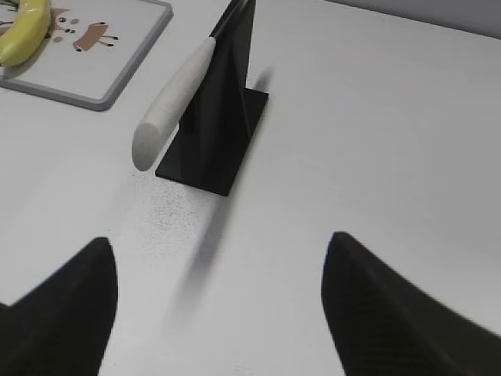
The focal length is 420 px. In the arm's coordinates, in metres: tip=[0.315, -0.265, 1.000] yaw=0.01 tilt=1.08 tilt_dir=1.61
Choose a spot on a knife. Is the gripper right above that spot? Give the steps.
Knife: pixel (176, 103)
Spot straight below the gripper: below the image
Error right in the image ≈ -0.032 m
Error up in the image ≈ 0.158 m
Image right, in the arm's axes = (cos(yaw), sin(yaw)) = (cos(0.01), sin(0.01)) = (1.000, 0.010)
Image up, in the arm's axes = (-sin(yaw), cos(yaw)) = (-0.010, 1.000)
Move = error right × image right + error up × image up = -0.032 × (1.000, 0.010) + 0.158 × (-0.010, 1.000) = (-0.034, 0.158) m
New position = tip + move = (0.315, -0.265) + (-0.034, 0.158) = (0.281, -0.107) m
Length of the move = √((-0.034)² + 0.158²) = 0.162 m
Lined up (within 0.02 m)? 0.162 ≥ 0.02, so no
